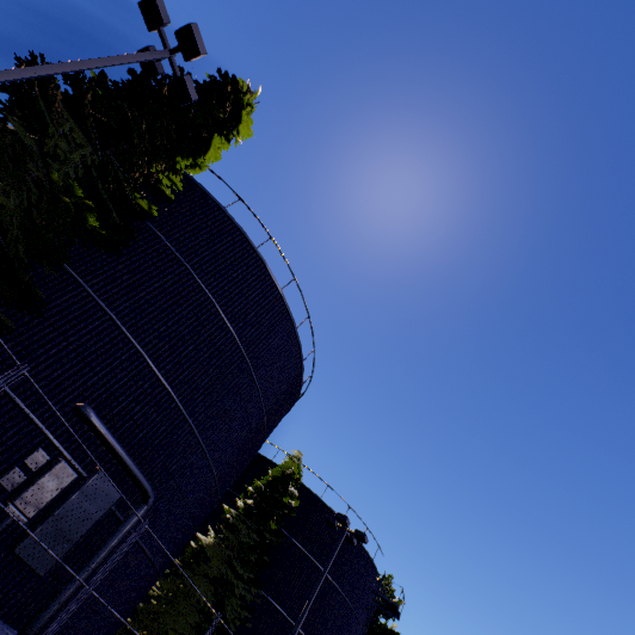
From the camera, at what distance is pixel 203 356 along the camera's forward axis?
13.3m

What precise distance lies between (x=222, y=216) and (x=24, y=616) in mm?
13014

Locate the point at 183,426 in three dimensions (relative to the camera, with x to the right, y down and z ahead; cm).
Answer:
(-452, 358, 1276)

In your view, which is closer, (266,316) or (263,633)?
(266,316)

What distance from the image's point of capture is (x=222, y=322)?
1399 centimetres

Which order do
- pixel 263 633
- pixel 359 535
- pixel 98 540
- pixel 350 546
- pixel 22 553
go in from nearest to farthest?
1. pixel 22 553
2. pixel 98 540
3. pixel 359 535
4. pixel 263 633
5. pixel 350 546

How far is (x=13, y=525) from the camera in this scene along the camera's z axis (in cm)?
920

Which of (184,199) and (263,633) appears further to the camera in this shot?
(263,633)

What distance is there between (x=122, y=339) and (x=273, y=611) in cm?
1948

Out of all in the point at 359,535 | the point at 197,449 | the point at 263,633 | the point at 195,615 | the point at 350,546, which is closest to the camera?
the point at 197,449

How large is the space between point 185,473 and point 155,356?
4255mm

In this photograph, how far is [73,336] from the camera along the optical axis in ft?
34.8

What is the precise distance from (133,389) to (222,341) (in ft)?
11.3

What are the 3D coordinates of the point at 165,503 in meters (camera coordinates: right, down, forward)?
(-5.04, 6.02, 12.71)

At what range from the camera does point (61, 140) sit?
8.38 meters

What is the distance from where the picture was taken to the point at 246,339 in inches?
584

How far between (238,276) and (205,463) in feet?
22.9

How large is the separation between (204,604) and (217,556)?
1.87 meters

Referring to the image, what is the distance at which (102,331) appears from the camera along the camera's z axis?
36.4 feet

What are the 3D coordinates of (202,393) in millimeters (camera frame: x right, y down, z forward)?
(-4073, 2592, 13308)

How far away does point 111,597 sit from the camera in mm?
11847

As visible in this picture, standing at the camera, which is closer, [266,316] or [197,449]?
[197,449]

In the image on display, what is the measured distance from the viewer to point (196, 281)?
13.5 metres
